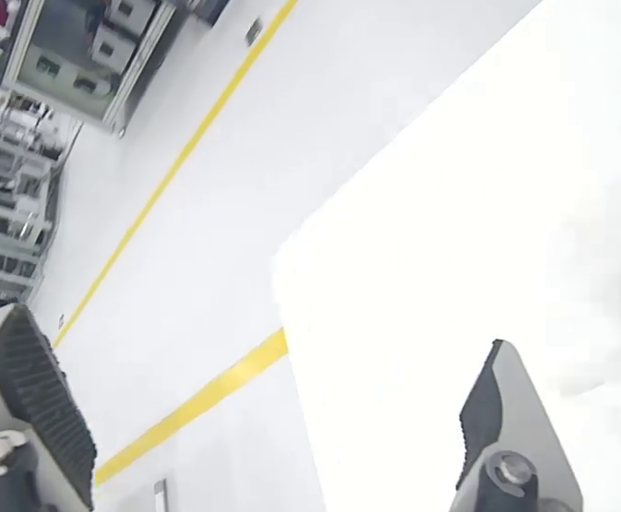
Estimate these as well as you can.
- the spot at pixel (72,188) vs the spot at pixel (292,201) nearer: The spot at pixel (292,201).
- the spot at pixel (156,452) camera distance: 6.1 feet.
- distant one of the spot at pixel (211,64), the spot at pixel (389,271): The spot at pixel (211,64).
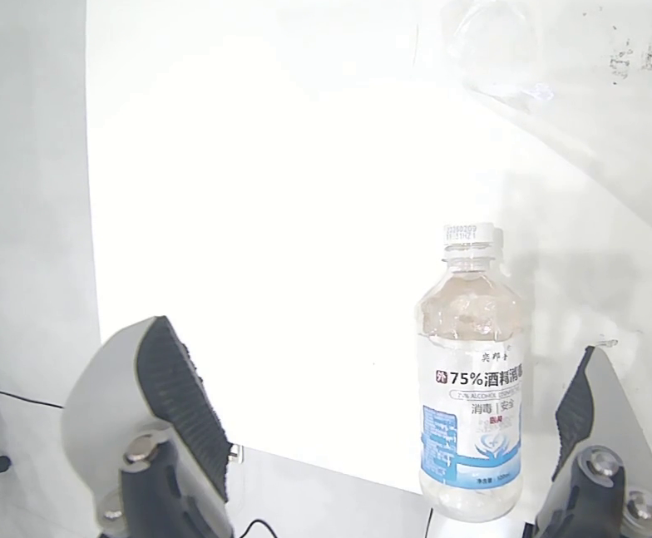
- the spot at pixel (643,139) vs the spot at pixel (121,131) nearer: The spot at pixel (643,139).
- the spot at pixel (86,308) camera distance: 4.3 feet.
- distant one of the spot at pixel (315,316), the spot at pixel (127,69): The spot at pixel (127,69).
